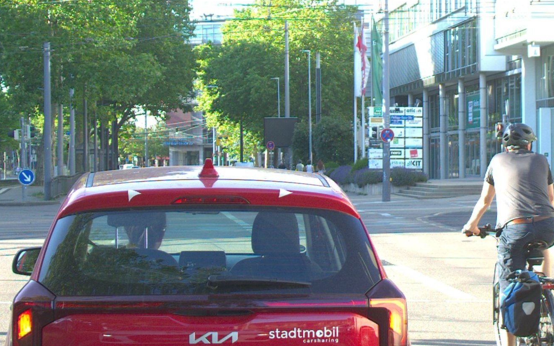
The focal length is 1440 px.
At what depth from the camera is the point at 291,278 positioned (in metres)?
5.20

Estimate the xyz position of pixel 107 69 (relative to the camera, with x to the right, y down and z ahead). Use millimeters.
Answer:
(-7493, -4550, 63925)

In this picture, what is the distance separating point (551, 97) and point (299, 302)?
71.8 m

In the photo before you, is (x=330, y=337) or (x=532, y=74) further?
(x=532, y=74)

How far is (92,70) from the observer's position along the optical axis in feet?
210

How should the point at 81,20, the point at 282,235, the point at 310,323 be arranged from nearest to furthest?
the point at 310,323 < the point at 282,235 < the point at 81,20

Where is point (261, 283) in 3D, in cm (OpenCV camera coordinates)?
(-6, 44, 574)

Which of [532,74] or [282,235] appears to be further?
[532,74]

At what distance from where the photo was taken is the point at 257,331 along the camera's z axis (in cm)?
507

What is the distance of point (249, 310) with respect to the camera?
17.1ft

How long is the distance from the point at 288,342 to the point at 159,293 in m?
0.49

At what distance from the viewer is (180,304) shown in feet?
16.7

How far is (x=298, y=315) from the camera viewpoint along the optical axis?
16.8 ft

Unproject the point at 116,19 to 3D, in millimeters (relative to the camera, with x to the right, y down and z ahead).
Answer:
(-7112, -6756, 64171)

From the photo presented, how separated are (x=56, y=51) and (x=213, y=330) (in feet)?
195

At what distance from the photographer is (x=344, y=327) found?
5.14 m

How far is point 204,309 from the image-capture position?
5135mm

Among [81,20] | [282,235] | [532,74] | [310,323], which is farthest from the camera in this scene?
[532,74]

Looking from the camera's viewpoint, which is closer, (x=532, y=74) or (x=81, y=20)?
(x=81, y=20)

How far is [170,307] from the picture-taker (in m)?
5.06

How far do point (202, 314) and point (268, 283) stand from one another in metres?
0.26

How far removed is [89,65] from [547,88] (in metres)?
24.9

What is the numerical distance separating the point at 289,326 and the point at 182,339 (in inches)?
15.2
